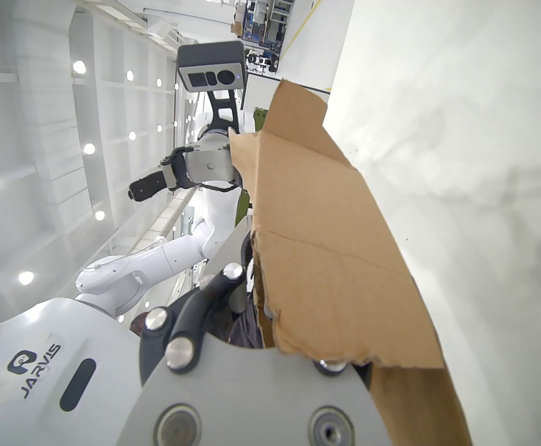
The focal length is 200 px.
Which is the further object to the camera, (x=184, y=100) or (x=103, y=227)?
(x=184, y=100)

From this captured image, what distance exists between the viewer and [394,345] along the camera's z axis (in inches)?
2.42

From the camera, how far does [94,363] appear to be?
0.935 ft

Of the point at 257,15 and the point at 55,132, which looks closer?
the point at 55,132

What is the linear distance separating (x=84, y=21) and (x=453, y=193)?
20.254 ft

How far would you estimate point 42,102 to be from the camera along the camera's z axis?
3.215 m

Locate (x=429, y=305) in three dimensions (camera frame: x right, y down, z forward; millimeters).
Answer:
(179, 97, 197)

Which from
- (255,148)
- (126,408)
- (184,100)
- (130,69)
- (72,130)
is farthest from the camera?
(184,100)

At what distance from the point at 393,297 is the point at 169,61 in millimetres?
8580

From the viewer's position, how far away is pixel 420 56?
0.236 meters

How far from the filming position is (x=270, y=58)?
483.3 cm

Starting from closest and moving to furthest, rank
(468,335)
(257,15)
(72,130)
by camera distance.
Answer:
(468,335), (72,130), (257,15)

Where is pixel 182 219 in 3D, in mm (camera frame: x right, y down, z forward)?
(-2520, 183, 6425)

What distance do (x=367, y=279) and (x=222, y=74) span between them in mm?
222

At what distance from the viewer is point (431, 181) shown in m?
0.213

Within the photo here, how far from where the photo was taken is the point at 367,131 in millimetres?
341

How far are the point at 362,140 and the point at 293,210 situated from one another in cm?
33.9

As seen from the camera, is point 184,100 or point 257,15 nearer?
point 257,15

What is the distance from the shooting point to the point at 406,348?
0.061m

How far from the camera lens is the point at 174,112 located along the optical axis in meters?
6.909

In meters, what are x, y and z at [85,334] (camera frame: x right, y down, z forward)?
(-0.280, 0.194, 0.303)

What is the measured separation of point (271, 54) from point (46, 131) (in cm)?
501.3

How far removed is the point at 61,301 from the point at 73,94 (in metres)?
5.441
